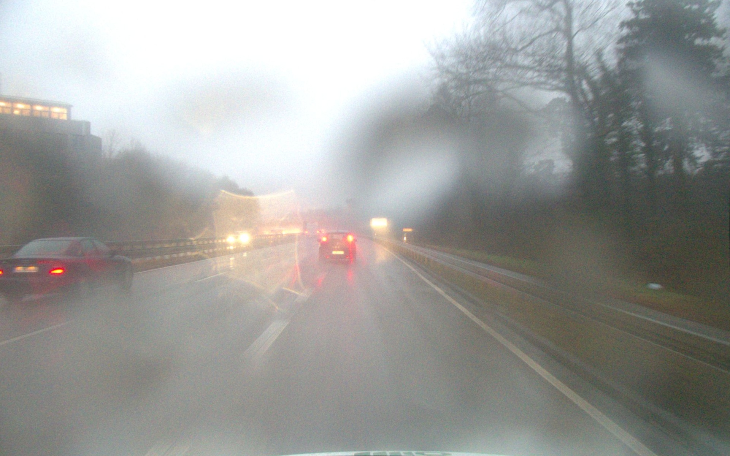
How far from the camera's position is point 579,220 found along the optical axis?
31.2 meters

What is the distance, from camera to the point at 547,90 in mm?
31346

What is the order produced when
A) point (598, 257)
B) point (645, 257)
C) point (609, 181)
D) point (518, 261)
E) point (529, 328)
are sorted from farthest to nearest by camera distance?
point (609, 181)
point (518, 261)
point (598, 257)
point (645, 257)
point (529, 328)

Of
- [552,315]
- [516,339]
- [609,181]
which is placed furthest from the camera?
[609,181]

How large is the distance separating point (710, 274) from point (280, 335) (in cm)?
1183

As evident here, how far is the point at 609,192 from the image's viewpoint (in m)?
35.4

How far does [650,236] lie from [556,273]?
3.36 m

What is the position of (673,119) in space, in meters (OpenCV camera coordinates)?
(17.88, -5.92, 36.30)

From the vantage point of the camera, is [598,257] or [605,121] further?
[605,121]

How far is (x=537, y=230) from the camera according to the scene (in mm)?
48638

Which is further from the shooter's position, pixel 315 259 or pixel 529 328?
pixel 315 259

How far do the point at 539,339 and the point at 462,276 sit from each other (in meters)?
10.2

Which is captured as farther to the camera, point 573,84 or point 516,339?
point 573,84

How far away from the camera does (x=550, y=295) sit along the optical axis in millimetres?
13451

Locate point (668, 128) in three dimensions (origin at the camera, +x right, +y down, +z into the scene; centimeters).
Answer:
(1761, -540, 3631)

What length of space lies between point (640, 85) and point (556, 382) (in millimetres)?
23384

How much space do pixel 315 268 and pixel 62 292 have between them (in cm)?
1417

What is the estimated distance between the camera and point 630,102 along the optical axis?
31.9 metres

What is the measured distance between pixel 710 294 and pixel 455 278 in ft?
21.8

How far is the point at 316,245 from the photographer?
1028 inches

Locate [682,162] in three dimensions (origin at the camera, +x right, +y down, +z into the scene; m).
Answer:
(18.56, -3.52, 36.55)

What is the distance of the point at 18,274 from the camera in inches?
452

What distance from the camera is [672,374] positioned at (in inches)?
240
